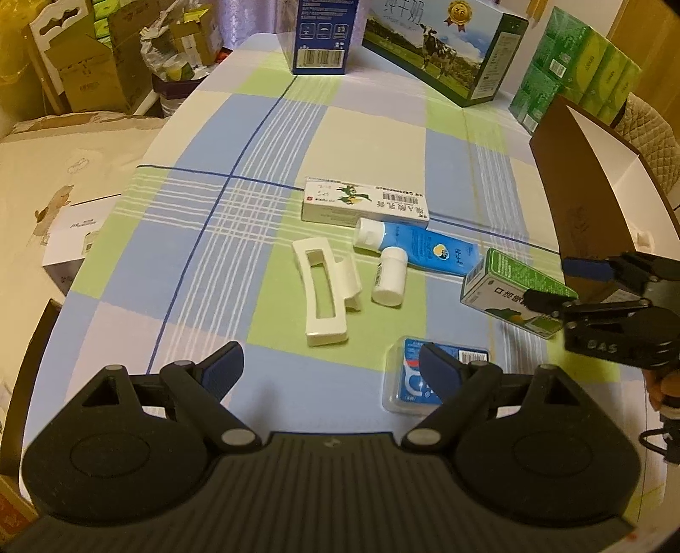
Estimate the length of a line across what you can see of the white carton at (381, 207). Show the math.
Physical size ≈ 11.8 cm
Edges: (303, 198), (428, 213)
Size in pixels = √((428 − 303)² + (213 − 198)²) = 126 px
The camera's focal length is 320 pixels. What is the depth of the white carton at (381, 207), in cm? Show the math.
Depth = focal length × physical size / size in pixels = 320 × 11.8 / 126 = 30.0 cm
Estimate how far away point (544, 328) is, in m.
0.252
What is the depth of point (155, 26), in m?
0.623
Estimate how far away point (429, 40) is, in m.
0.408
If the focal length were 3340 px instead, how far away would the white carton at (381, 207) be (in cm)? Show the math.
Depth = focal length × physical size / size in pixels = 3340 × 11.8 / 126 = 312.8 cm
